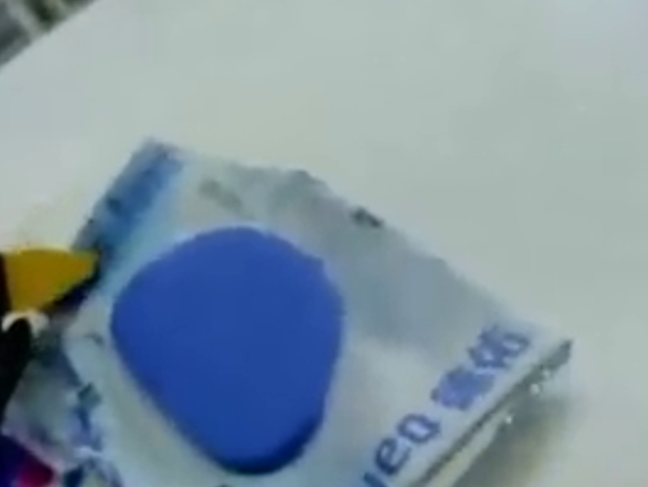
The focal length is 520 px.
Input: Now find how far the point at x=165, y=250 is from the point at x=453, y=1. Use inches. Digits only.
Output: 9.0
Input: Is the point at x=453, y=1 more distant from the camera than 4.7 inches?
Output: yes
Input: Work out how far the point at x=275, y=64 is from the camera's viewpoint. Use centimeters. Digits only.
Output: 31.7
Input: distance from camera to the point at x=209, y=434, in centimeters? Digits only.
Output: 14.6
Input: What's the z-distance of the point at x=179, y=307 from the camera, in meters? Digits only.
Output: 0.183
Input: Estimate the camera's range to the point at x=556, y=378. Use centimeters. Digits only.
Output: 12.9
